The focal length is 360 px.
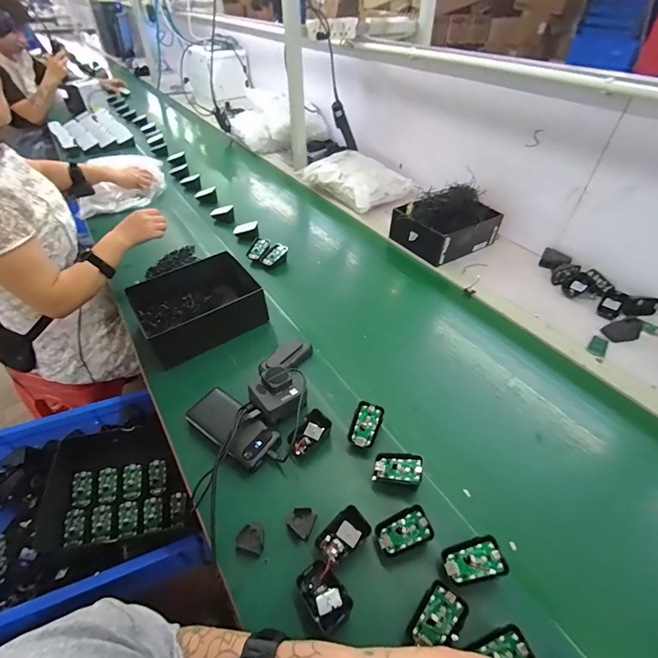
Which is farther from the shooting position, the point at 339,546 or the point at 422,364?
the point at 422,364

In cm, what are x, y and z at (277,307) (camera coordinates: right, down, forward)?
(-11.5, -4.9, 81.1)

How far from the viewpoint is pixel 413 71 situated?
3.699 feet

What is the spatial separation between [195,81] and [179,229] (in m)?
1.62

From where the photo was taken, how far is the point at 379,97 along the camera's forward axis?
4.104 ft

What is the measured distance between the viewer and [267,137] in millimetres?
1543

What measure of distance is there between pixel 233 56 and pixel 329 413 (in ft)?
6.93

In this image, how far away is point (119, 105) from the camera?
2028 mm

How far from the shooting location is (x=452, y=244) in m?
0.91

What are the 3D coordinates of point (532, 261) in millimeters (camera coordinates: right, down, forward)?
(536, -176, 951)

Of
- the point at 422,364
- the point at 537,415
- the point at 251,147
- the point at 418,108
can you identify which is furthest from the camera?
the point at 251,147

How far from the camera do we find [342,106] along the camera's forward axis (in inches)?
51.09

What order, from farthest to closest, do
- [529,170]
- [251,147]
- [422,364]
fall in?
[251,147] > [529,170] > [422,364]

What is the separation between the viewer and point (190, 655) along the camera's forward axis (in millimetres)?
345

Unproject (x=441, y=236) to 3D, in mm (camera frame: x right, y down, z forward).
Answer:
(277, -228, 895)

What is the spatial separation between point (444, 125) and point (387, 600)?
1.21 meters

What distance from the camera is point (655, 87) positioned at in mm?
692

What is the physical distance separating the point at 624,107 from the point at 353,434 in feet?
2.78

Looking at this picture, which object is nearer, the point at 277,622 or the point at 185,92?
the point at 277,622

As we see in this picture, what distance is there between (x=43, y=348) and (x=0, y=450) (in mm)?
241

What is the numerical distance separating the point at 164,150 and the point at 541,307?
1617mm

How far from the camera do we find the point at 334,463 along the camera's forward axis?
1.860ft

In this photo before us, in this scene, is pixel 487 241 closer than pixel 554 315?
No
